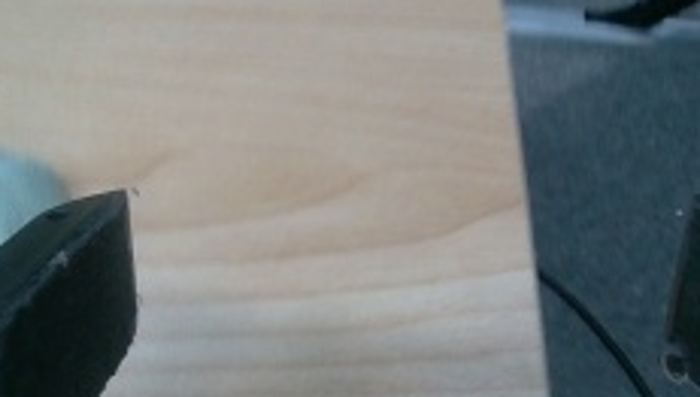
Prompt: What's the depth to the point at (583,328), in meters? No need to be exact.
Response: 0.87 m

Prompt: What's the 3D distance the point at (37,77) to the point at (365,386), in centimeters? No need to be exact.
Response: 14 cm

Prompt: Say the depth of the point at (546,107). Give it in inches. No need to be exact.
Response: 44 in

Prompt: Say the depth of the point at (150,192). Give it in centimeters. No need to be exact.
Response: 17 cm

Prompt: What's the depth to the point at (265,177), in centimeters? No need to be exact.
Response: 17 cm

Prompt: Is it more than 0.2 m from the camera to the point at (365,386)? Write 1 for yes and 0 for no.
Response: 0

